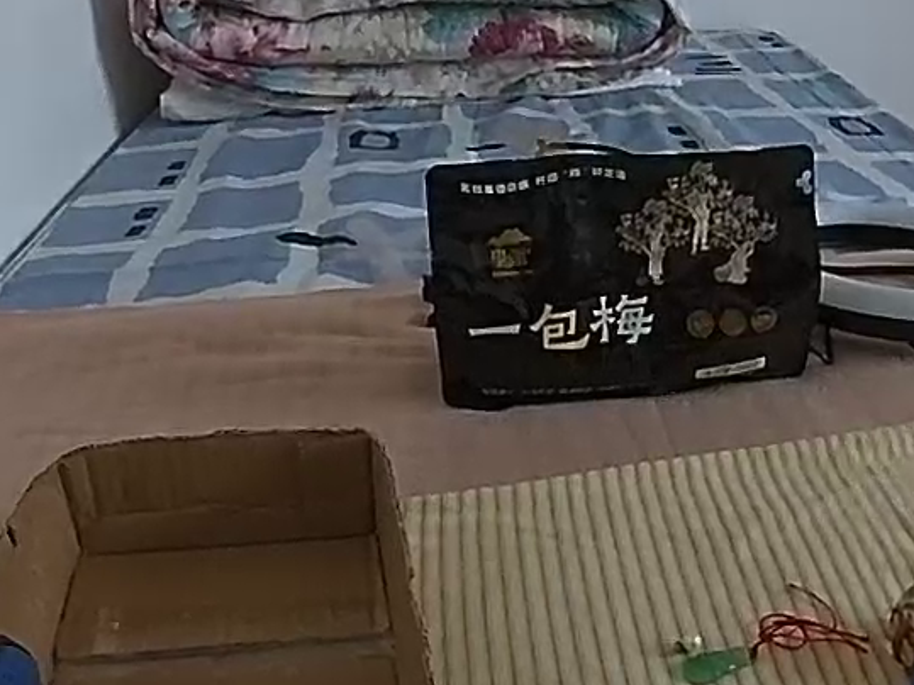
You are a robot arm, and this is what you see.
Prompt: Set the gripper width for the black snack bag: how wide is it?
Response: 147 mm

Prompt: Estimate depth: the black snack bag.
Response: 608 mm

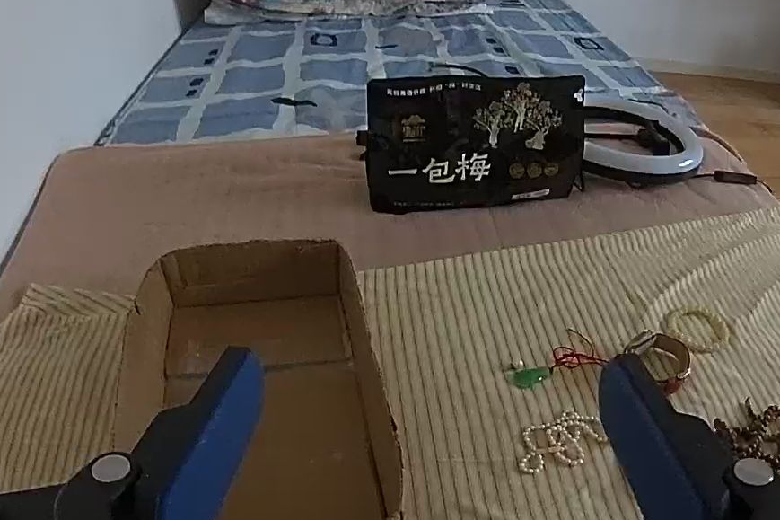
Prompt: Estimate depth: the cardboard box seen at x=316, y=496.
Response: 327 mm

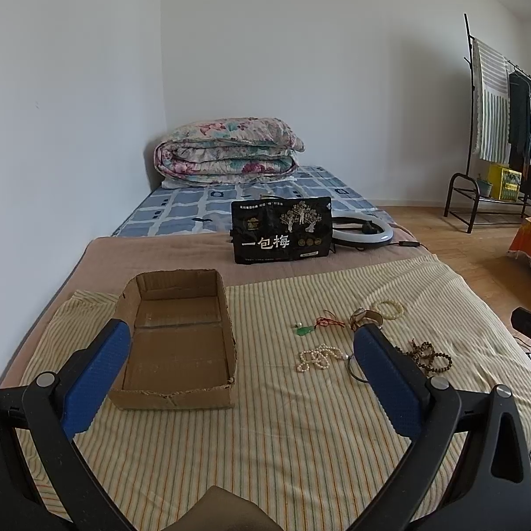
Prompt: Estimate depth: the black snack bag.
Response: 611 mm

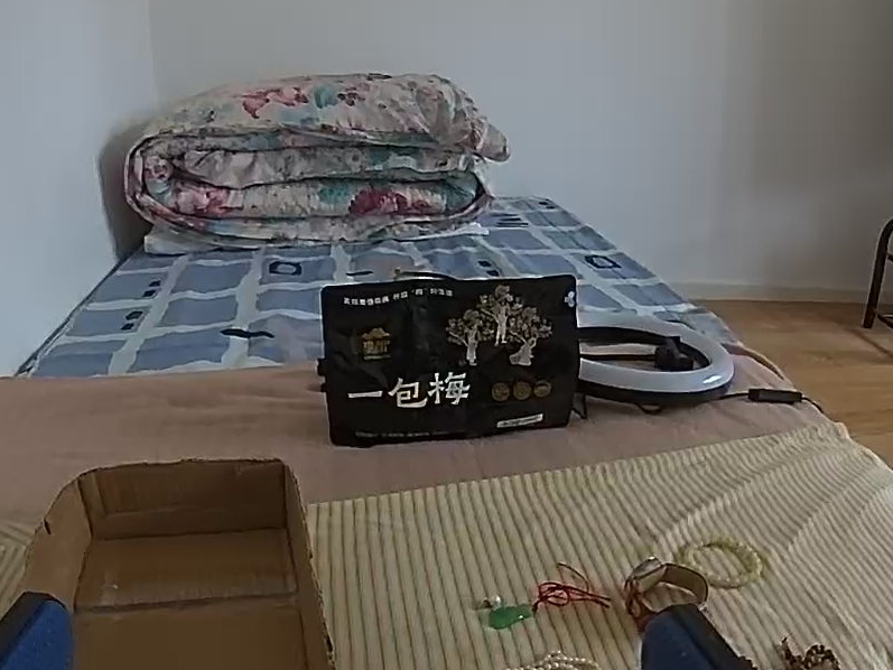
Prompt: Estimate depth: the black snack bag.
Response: 611 mm

